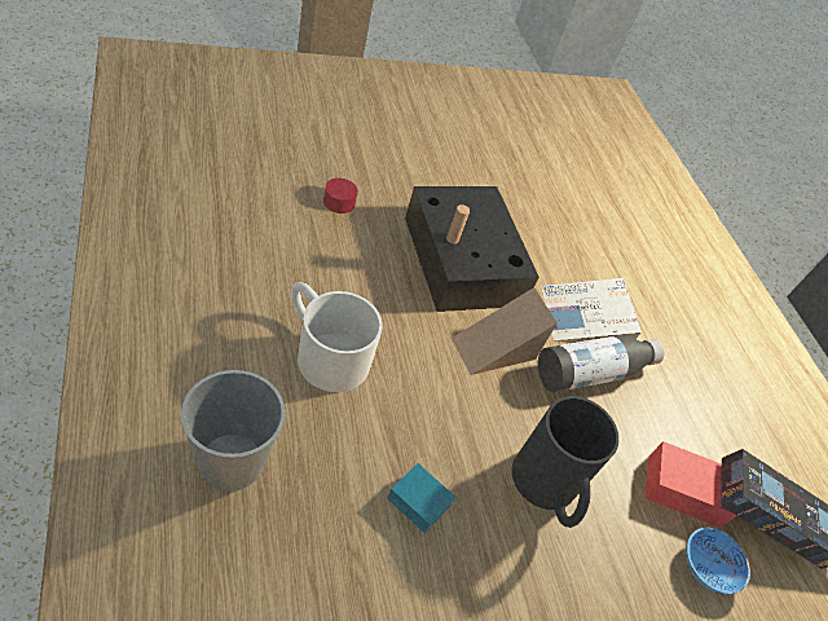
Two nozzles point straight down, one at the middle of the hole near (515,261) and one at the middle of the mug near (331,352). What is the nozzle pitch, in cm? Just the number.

24.4

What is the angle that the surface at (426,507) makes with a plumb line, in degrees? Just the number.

90

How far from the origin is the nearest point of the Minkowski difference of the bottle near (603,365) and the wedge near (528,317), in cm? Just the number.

0.5

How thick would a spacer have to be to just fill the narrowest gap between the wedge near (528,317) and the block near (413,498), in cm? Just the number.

14.2

